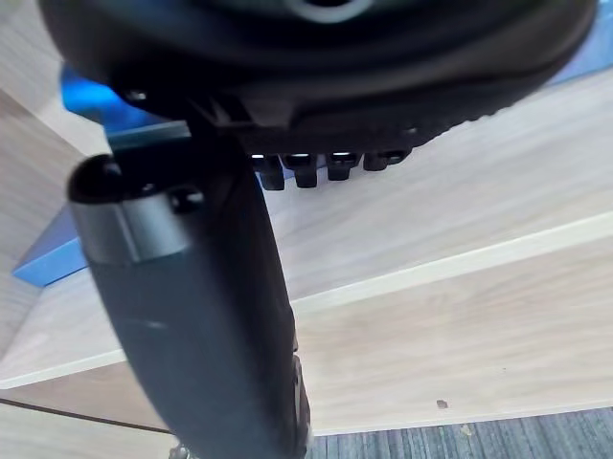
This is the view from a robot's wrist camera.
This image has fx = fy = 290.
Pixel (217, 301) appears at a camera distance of 56 mm.
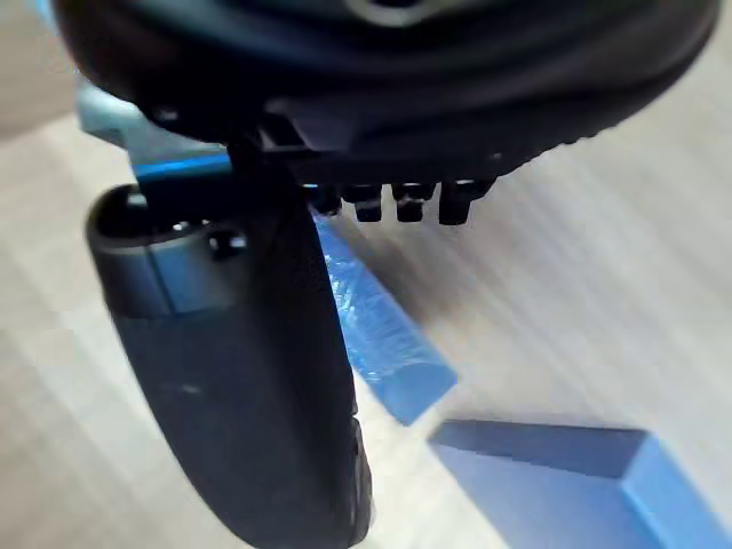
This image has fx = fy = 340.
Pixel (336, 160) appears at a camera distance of 61 mm.
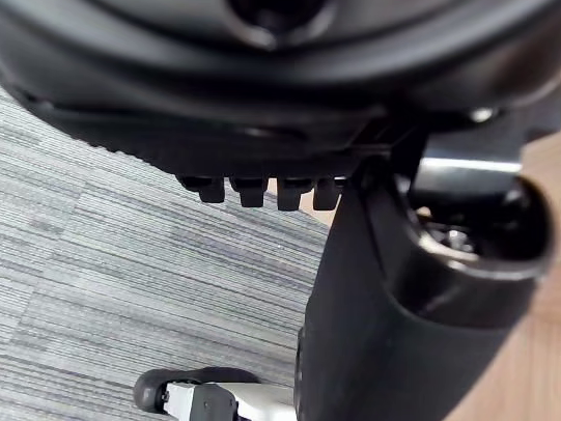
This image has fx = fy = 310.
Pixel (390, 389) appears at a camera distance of 59 mm.
